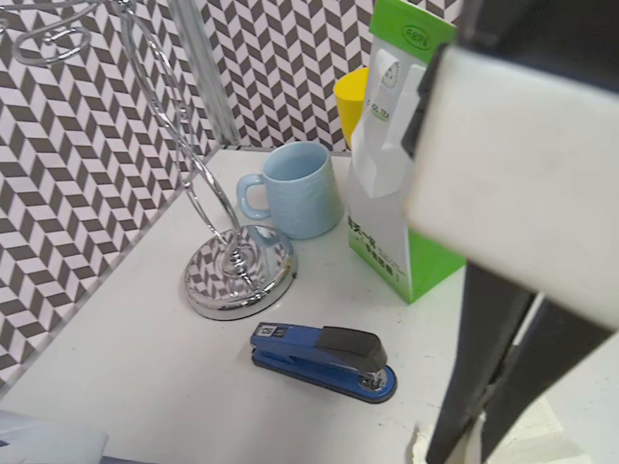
Query: Point to the dark blue stapler, then give the depth in mm.
Result: column 326, row 357, 451 mm
Query: Need depth of the chrome mug stand at column 236, row 273 from the camera. No need to be exact.
Result: Estimated at 594 mm.
